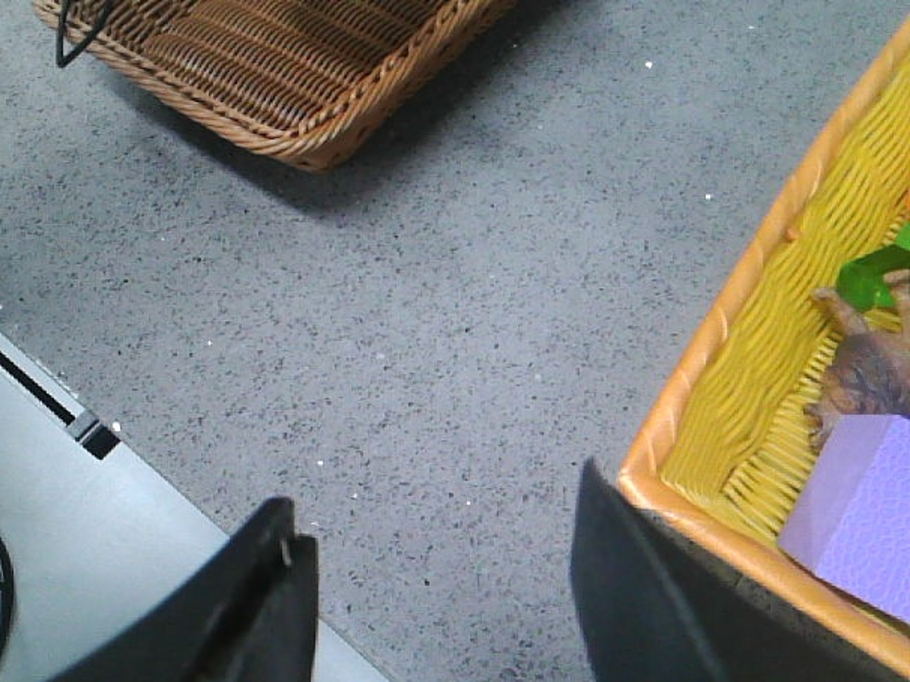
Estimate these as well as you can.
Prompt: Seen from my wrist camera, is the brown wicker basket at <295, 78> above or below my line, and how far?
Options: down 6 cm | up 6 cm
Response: up 6 cm

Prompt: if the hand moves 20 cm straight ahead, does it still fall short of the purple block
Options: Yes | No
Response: No

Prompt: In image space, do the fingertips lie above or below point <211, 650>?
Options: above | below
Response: above

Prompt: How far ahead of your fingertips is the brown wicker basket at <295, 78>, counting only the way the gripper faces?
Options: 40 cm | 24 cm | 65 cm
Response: 40 cm

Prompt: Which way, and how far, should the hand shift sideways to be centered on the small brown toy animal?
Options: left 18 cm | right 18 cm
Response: right 18 cm

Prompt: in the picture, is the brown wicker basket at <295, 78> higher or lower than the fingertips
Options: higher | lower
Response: higher

